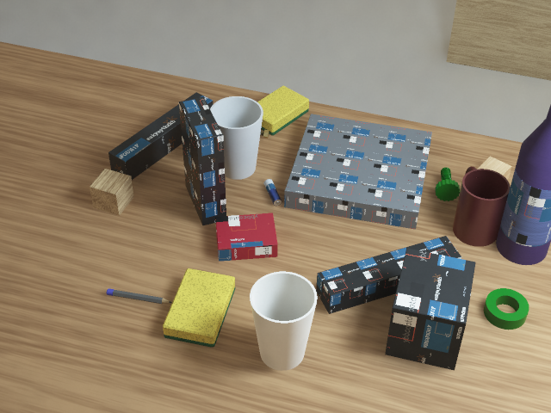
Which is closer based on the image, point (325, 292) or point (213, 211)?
point (325, 292)

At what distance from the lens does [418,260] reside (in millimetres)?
1170

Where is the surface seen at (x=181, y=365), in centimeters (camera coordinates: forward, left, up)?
(116.4, 12.5, -21.0)

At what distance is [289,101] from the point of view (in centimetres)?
154.1

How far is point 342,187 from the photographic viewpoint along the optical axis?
1.365 m

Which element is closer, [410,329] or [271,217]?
[410,329]

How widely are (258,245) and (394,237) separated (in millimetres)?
213

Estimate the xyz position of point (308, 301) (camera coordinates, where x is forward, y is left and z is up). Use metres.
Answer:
(1.131, -0.043, -0.122)

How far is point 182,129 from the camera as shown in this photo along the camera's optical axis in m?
1.321

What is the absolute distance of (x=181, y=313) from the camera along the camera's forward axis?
3.919ft

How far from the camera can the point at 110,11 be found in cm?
335.8

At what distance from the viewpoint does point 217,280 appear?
4.065 ft

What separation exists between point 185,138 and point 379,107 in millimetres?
1701

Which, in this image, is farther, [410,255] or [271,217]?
[271,217]

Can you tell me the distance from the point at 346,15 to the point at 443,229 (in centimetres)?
213.8

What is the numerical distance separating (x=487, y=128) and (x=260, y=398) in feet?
6.356

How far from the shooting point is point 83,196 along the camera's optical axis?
139.9cm

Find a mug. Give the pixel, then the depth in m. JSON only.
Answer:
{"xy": [478, 212], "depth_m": 1.280}
